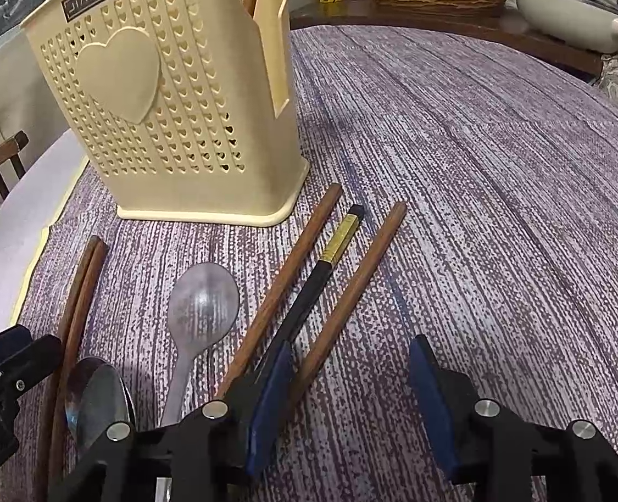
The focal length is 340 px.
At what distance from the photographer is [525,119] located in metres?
0.23

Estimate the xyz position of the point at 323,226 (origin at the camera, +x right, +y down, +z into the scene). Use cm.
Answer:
(0.8, -1.3, 17.6)

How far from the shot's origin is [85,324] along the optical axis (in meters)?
0.16

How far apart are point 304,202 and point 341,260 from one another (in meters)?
0.05

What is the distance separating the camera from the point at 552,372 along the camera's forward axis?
103mm

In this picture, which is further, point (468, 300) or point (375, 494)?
point (468, 300)

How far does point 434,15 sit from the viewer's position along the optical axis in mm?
557

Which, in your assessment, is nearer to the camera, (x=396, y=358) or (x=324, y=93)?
(x=396, y=358)

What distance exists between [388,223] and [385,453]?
0.350 ft

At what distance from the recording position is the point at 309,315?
0.466 feet

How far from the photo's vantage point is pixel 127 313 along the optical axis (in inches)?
6.20

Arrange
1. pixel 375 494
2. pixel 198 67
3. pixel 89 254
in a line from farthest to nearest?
1. pixel 89 254
2. pixel 198 67
3. pixel 375 494

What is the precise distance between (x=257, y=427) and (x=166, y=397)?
0.07 meters

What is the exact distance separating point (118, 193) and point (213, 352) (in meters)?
0.13

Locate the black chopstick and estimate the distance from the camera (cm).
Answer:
[326, 261], 15.5 cm

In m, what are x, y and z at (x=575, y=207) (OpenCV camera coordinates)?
(0.162, -0.028, 0.159)

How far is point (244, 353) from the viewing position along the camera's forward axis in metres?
0.13

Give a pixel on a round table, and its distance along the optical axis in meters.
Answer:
(540, 190), 0.172 meters

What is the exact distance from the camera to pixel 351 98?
27.8 centimetres
